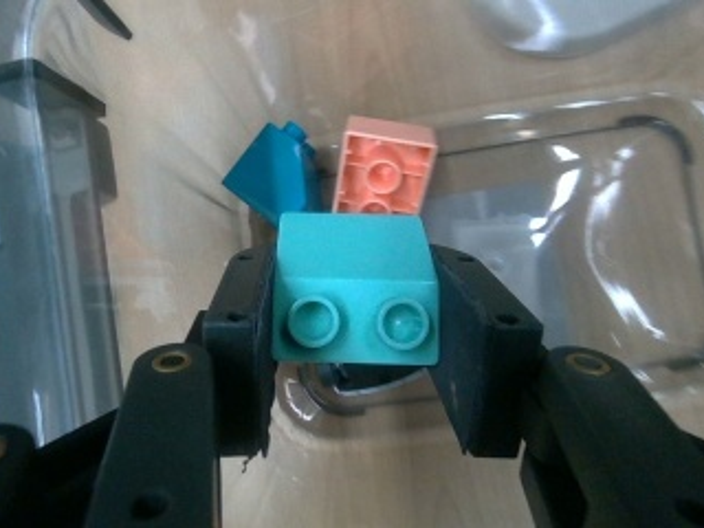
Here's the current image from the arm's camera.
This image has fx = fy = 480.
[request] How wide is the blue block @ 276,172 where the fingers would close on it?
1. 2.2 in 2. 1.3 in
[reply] 2.
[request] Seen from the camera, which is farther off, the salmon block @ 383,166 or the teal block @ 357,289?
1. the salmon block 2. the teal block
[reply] 1.
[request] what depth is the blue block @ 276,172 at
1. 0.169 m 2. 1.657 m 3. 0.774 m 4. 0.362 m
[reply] 1.
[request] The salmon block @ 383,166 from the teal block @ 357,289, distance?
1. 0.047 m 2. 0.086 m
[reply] 2.
